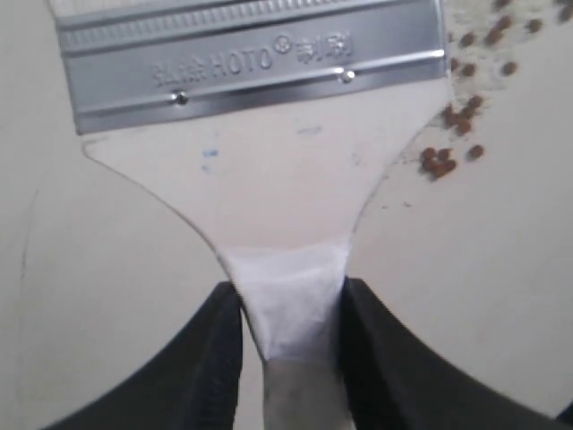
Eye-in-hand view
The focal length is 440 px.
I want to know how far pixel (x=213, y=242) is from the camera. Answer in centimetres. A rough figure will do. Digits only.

10

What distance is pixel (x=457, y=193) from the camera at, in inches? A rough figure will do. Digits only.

11

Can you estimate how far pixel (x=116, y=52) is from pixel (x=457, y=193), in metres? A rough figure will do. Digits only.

0.24

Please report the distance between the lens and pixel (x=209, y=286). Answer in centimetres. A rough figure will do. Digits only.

30

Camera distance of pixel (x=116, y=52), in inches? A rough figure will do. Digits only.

4

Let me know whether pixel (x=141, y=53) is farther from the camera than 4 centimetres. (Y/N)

Y

